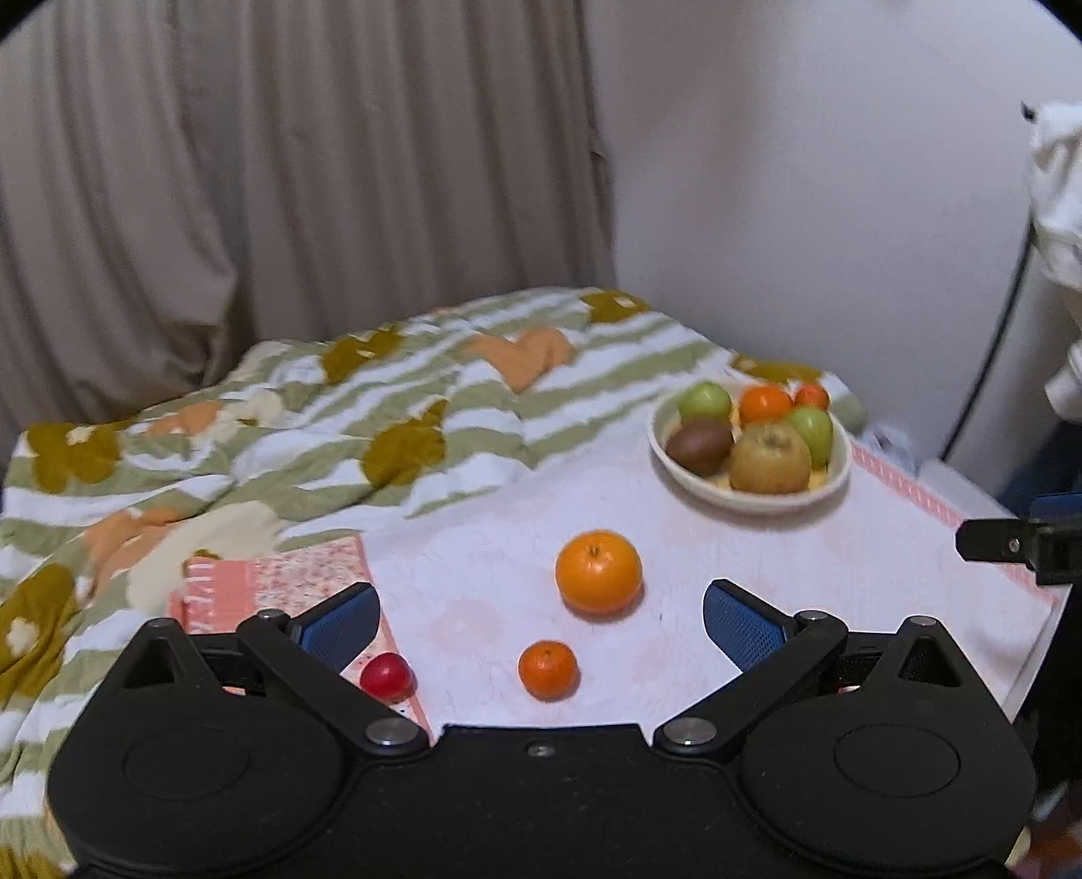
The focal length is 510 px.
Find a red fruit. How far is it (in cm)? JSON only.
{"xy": [389, 675], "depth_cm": 29.2}
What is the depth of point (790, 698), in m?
0.07
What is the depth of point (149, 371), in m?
1.01
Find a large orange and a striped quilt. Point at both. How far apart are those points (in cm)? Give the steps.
Large orange: at (599, 568), depth ≈ 32.1 cm
Striped quilt: at (321, 441), depth ≈ 84.2 cm
Gap across the image ≈ 44.6 cm
Depth gap = 84.2 - 32.1 = 52.1 cm
Total distance = sqrt(gap across the image^2 + depth gap^2) = sqrt(44.6^2 + 52.1^2) = 68.6 cm
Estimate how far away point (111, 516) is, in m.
0.66
